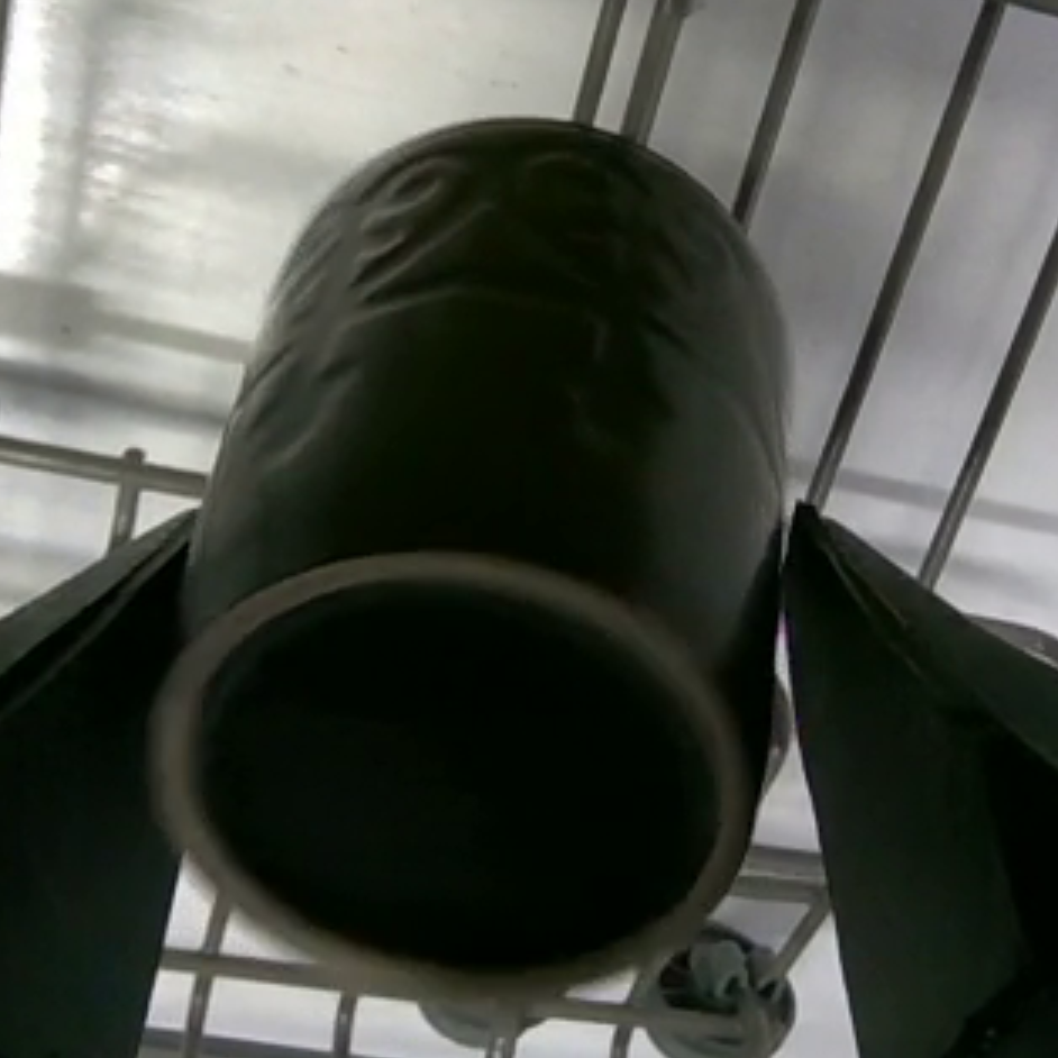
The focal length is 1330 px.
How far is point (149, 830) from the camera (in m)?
0.119
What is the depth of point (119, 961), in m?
0.113
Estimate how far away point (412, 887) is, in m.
0.114
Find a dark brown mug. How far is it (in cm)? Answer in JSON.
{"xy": [463, 746], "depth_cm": 11.2}
